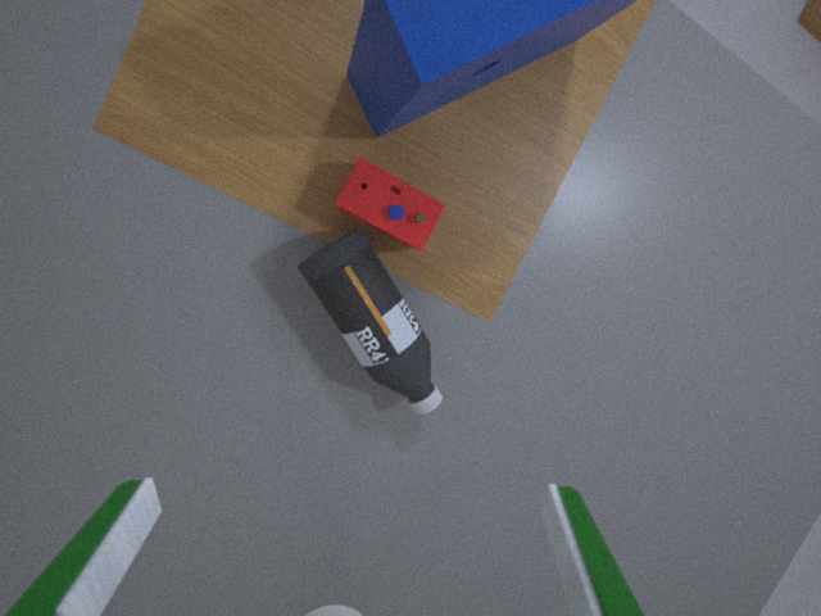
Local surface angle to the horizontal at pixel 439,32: 0°
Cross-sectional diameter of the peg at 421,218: 0.8 cm
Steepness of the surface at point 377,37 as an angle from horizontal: 90°
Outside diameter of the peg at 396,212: 1.3 cm
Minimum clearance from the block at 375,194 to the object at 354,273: 0.6 cm
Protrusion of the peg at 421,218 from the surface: 0.9 cm
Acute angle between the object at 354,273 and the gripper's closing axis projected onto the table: 58°
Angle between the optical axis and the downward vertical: 16°
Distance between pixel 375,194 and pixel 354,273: 7.0 cm
